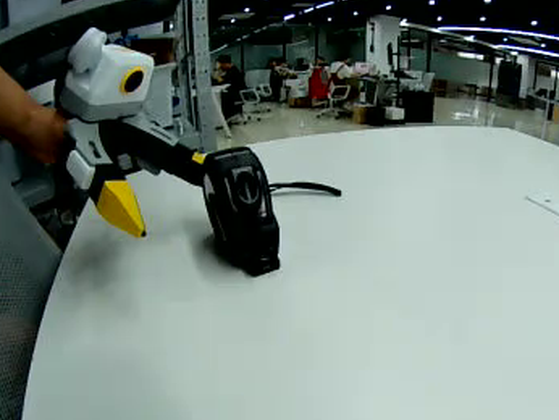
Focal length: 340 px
Pick the nearer of pixel (377,323) and pixel (527,47).
pixel (377,323)

Along the viewing direction, how far away is pixel (294,68)? Don't use digits.
five hundred ninety-seven centimetres

Is pixel (470,102) at a shallower depth than pixel (223,406)?
no

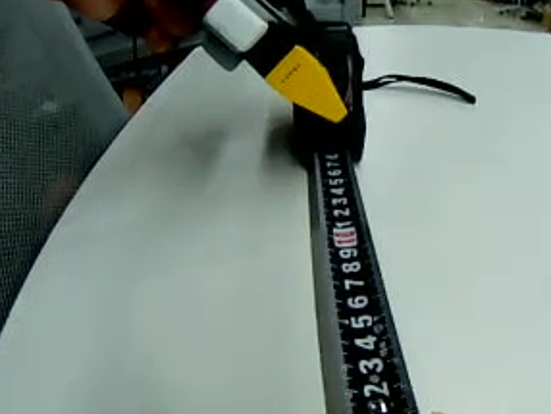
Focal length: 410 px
Pick the nearer of pixel (278,407) and pixel (368,143).
pixel (278,407)

Along the viewing direction, how far away is pixel (492,249)? Don't use digits.
eighteen centimetres

Is pixel (345,334) at a shallower depth than pixel (262,235)?
yes

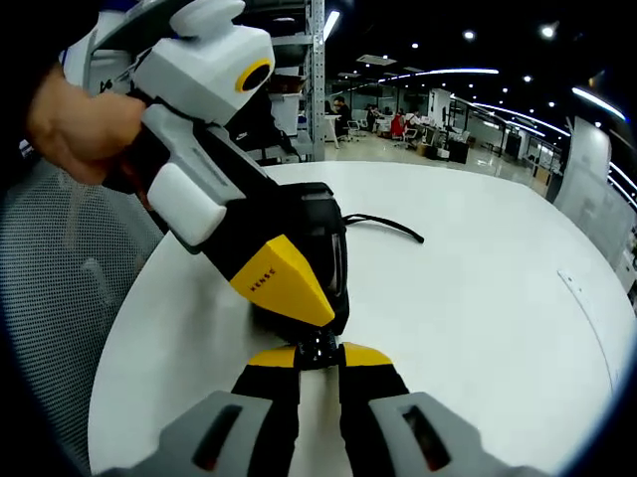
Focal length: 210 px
Pick the nearer of pixel (356,121) and pixel (343,242).
pixel (343,242)

Along the viewing direction, how far away is pixel (195,222)? Don't use digits.
six centimetres

Is pixel (214,104) at a shallower depth than pixel (179,324)?
yes

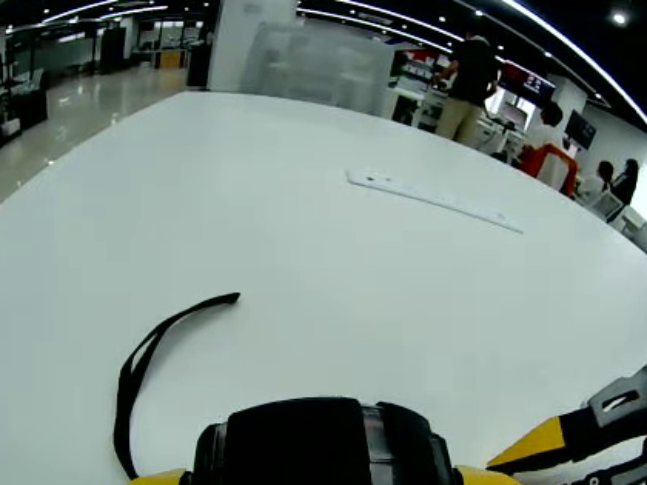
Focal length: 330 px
Pick the nearer of pixel (111,130) and pixel (341,91).
pixel (111,130)

Along the viewing direction, how far away is pixel (321,242)? Don't use digits.
twenty-eight centimetres

Is pixel (436,339) at a shallower depth than pixel (464,297)?
yes

